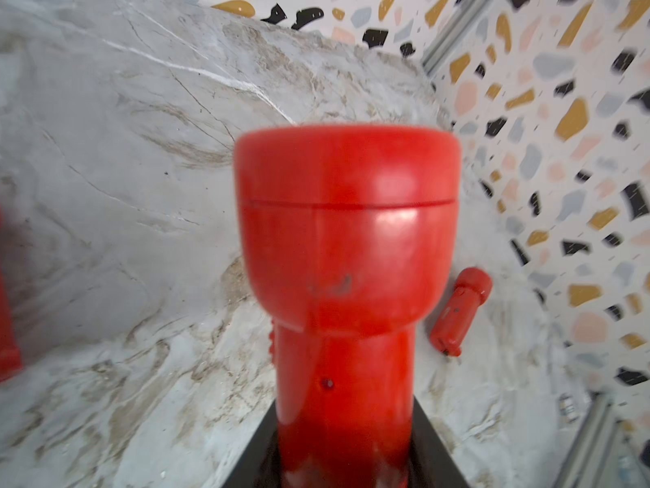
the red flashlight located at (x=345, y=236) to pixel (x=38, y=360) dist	0.241 m
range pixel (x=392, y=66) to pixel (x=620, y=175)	0.427 m
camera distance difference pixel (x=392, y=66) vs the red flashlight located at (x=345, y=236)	0.483 m
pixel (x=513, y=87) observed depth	0.516 m
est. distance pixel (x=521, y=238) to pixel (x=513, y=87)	0.278 m
